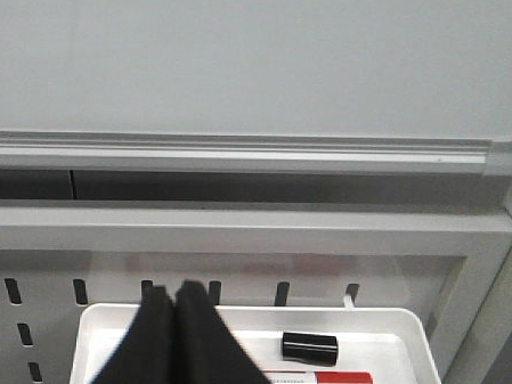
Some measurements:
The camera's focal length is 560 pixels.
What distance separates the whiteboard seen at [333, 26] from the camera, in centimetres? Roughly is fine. 22 centimetres
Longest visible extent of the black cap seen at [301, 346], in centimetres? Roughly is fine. 3 centimetres
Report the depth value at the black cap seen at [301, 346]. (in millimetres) 336 millimetres
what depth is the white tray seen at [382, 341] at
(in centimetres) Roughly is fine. 34 centimetres
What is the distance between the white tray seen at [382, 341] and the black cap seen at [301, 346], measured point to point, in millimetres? 52 millimetres
